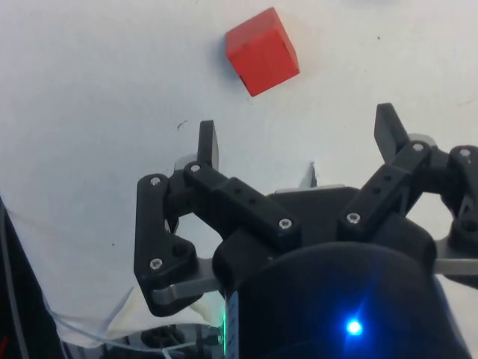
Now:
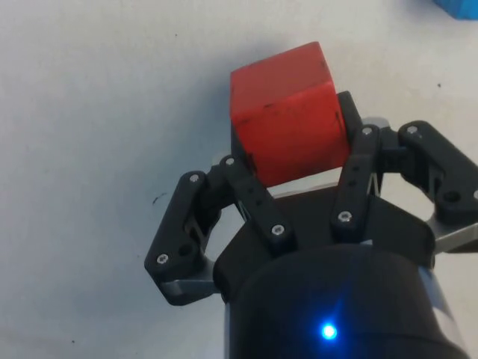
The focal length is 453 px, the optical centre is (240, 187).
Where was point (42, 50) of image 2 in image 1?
[105, 13]
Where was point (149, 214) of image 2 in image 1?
[174, 137]
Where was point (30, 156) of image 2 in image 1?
[92, 91]
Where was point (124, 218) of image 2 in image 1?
[156, 140]
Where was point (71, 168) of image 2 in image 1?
[120, 101]
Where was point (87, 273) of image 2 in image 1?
[127, 185]
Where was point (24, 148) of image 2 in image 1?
[87, 85]
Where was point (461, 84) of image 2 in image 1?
[395, 37]
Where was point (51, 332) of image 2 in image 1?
[97, 235]
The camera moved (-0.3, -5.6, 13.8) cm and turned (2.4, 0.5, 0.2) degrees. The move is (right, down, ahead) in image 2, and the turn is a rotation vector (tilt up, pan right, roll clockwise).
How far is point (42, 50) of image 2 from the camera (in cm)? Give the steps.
In image 1: (105, 13)
Lens distortion: small
Without the rotation = (105, 13) rotated by (-2.4, -0.5, -0.2) degrees = (102, 34)
Disparity in x = 102 - 42 = 60 px
Pixels from centre = 102 - 240 = -138 px
Depth = (focal length · move right - pixels from centre · move ahead) / disparity = (453 · (-0.3) - (-138) · 13.8) / 60 = (-135.9 - (-1904.4)) / 60 = 1768.5 / 60 = 29.5 cm
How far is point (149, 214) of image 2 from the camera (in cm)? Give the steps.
In image 1: (174, 137)
Lens distortion: small
Without the rotation = (174, 137) rotated by (-2.4, -0.5, -0.2) degrees = (170, 156)
Disparity in y = 156 - 214 = -58 px
Pixels from centre = 156 - 187 = -31 px
Depth = (focal length · move down - pixels from centre · move ahead) / disparity = (453 · (-5.6) - (-31) · 13.8) / (-58) = (-2536.8 - (-427.8)) / (-58) = -2109 / (-58) = 36.4 cm
